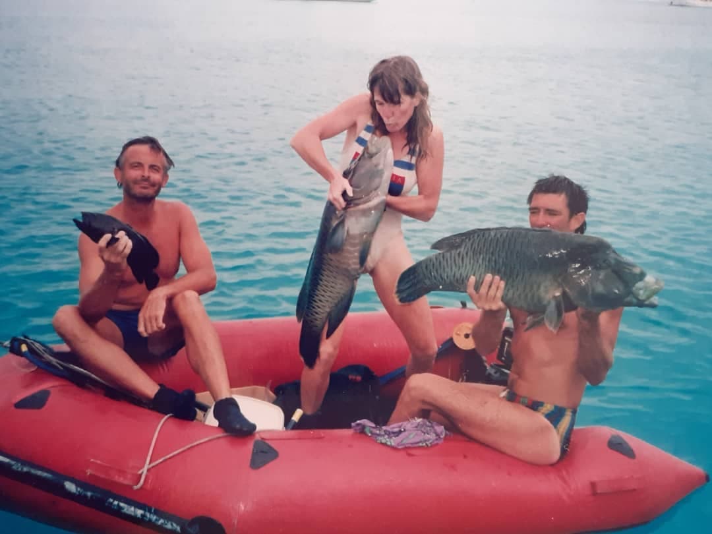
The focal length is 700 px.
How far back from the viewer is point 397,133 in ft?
11.9

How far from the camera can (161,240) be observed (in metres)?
4.06

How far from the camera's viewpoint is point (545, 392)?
3322mm

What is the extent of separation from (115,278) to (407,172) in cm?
155

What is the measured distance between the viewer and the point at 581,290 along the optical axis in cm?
290

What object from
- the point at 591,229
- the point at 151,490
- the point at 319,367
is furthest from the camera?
the point at 591,229

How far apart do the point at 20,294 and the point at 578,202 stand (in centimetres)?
572

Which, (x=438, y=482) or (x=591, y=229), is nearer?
(x=438, y=482)

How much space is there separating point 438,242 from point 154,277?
1.54 m

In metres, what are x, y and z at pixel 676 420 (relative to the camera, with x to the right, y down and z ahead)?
(2.45, 1.17, 5.38)

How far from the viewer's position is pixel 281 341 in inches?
176

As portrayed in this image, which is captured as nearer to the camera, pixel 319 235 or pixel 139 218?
pixel 319 235

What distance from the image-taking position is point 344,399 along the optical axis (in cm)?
422

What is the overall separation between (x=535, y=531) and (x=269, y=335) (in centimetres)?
200

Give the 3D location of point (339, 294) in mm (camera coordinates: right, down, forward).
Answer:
(-81, 132, 3408)

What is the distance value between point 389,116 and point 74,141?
11248 millimetres

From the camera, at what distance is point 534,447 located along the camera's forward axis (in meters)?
3.31

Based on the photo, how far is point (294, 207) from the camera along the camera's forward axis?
1043cm

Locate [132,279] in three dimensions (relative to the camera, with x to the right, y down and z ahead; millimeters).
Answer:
(-1264, 73, 3990)

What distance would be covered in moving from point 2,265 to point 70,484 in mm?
5276

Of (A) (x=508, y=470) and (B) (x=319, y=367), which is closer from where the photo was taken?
(A) (x=508, y=470)

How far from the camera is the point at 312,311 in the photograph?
3.45 m

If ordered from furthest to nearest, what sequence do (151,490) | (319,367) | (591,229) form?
(591,229) > (319,367) > (151,490)
